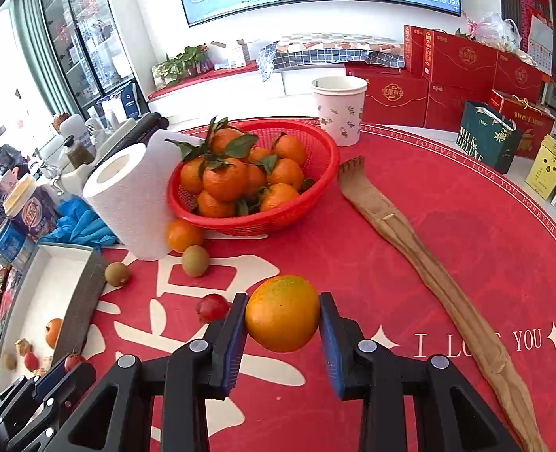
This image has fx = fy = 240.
what depth is the wooden back scratcher located at x=432, y=259 at
[A] 0.100 m
[B] 0.059 m
[C] 0.035 m
[D] 0.170 m
Answer: D
Distance of the surface at x=214, y=255 from the lens?
[A] 0.125 m
[B] 0.223 m
[C] 0.399 m
[D] 0.714 m
Answer: B
Is the gap between the camera and the orange located at x=282, y=313 smaller than 0.05 m?
[A] No
[B] Yes
Answer: A
Range to the surface at x=88, y=335?
[A] 0.182 m
[B] 0.304 m
Answer: A
Pick the farther one: the surface at x=169, y=428 or the surface at x=283, y=193.
[A] the surface at x=169, y=428
[B] the surface at x=283, y=193
Answer: B
Distance of the surface at x=377, y=375 from the lens?
[A] 0.092 m
[B] 0.060 m
Answer: B
